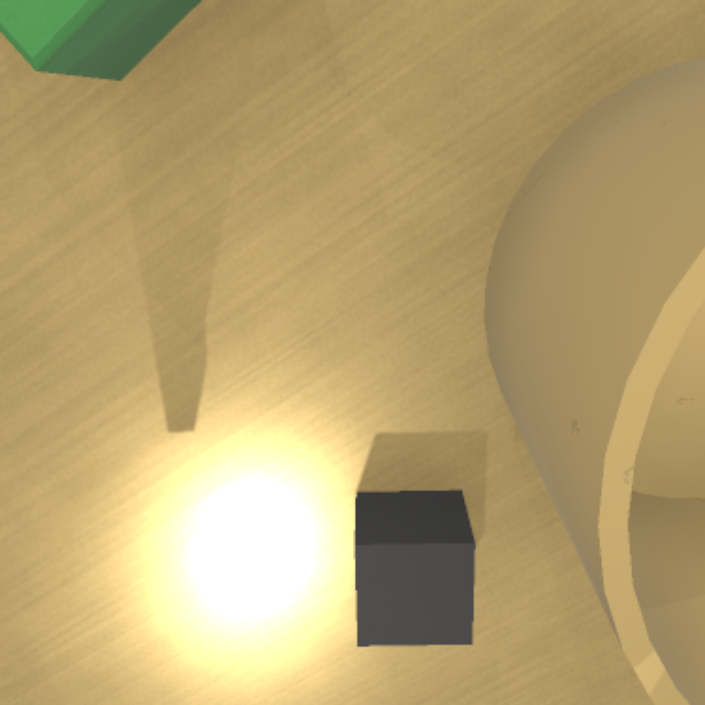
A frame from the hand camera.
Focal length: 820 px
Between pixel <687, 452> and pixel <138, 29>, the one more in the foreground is pixel <138, 29>.
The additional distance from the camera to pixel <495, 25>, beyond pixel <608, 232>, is 5.1 centimeters.
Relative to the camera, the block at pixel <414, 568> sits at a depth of 15.6 centimeters.
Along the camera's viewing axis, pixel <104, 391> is 17.2 centimeters out.
